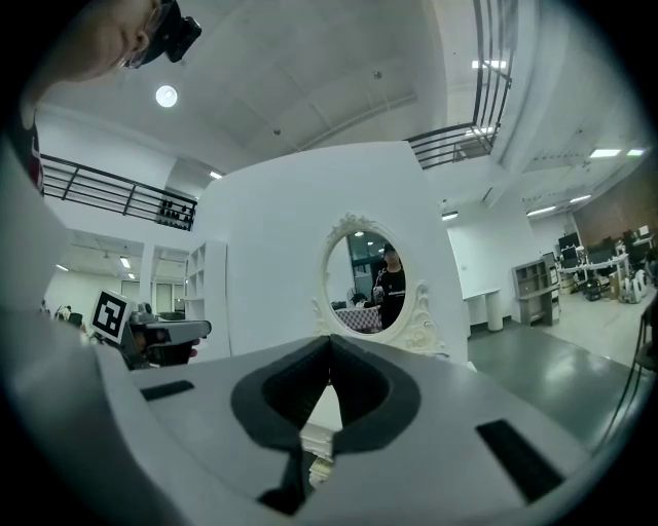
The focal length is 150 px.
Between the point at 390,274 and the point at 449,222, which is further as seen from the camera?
the point at 449,222

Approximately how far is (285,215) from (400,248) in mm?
880

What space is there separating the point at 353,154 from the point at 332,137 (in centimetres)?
446.2

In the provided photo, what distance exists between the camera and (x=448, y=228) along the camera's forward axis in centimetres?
286.7

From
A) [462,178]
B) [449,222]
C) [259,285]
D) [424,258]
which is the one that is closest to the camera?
[424,258]

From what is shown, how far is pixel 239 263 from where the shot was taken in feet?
4.766

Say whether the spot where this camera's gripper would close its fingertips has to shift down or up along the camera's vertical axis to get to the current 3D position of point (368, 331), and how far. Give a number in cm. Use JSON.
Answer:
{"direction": "down", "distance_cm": 32.5}

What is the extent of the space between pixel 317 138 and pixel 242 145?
97.79 inches

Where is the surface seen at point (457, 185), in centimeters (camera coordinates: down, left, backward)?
(-134.9, -226.6, -214.7)

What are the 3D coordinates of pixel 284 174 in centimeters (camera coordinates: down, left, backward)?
(-79.4, 41.4, -128.0)

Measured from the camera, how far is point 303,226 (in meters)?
1.049

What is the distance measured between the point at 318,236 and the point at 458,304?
846mm

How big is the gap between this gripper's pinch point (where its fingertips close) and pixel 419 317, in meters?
0.689

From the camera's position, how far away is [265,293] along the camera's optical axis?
1170 millimetres

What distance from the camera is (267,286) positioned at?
1166 millimetres

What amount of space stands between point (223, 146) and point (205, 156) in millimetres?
713

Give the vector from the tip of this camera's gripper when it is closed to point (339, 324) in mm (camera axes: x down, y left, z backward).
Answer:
(300, -63, -723)

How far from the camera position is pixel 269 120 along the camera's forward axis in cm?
345.3

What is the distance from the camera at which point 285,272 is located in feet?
3.532

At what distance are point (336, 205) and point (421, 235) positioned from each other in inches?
20.57

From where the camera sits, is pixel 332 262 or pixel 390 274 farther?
pixel 332 262

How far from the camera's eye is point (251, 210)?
4.801ft

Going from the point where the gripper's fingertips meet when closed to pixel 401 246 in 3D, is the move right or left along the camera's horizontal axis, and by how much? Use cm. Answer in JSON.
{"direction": "right", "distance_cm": 35.1}

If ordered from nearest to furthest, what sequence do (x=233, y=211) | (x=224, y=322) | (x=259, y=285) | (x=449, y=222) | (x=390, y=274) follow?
(x=390, y=274) → (x=259, y=285) → (x=224, y=322) → (x=233, y=211) → (x=449, y=222)

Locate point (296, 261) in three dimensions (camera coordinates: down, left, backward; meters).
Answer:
(0.003, 0.224, -1.036)

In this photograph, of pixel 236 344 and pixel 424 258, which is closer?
pixel 424 258

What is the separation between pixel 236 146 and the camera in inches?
160.49
